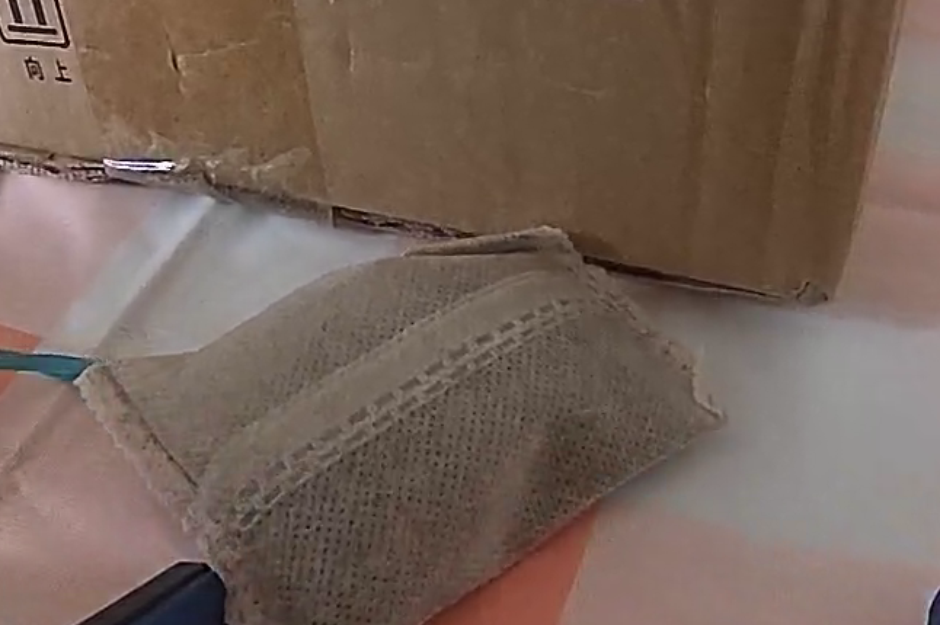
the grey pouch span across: 2.1in.
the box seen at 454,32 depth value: 6.8in.
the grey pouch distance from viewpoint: 6.1in.
